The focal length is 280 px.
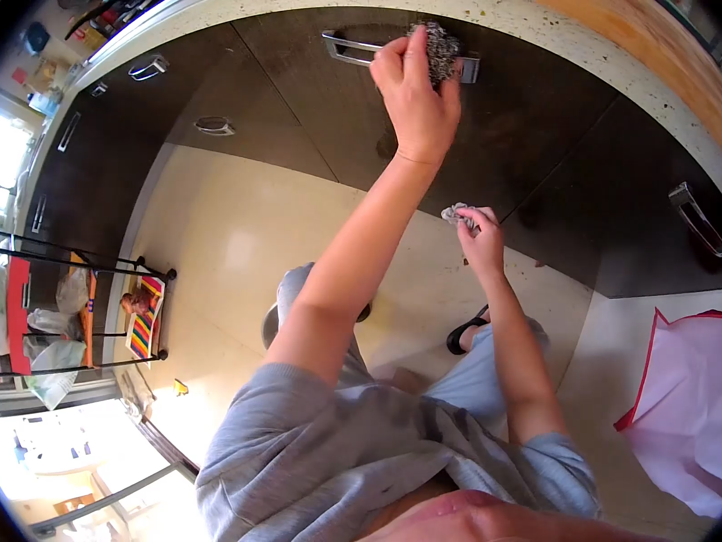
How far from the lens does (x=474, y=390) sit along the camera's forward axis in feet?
1.358

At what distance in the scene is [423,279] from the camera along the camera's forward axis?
88.2 centimetres

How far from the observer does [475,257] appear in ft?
1.282

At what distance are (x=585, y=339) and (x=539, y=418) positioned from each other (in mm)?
652

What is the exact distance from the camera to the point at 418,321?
0.868 meters

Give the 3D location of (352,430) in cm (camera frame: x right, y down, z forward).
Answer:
(-0.8, 13.4, 20.5)

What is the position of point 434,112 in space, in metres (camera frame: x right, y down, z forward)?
(0.063, -0.138, 0.207)

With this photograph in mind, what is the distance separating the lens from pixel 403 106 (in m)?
0.209

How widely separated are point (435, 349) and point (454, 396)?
38.8 cm

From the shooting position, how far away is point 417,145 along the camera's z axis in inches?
9.37

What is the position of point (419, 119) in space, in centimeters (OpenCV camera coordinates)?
(5.0, -13.2, 21.1)

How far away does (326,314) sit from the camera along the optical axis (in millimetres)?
272

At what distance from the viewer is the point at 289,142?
0.720m

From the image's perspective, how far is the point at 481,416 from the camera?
1.277 feet

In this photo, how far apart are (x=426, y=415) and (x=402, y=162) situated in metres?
0.280

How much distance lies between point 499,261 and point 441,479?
0.315 m
